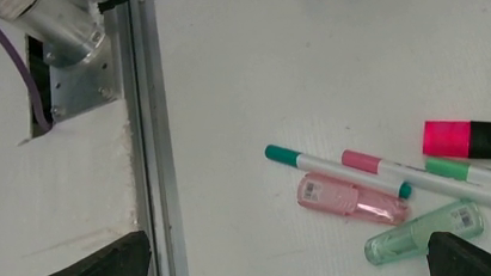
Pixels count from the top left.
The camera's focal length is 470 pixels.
Input: Quick check: is the hand left or right of the teal pen at (335, 171) in the frame?
Output: Left
Input: Picture the gripper moving 2.8 inches forward the way it points: would its fingertips end up past the teal pen at (335, 171)?
Output: No
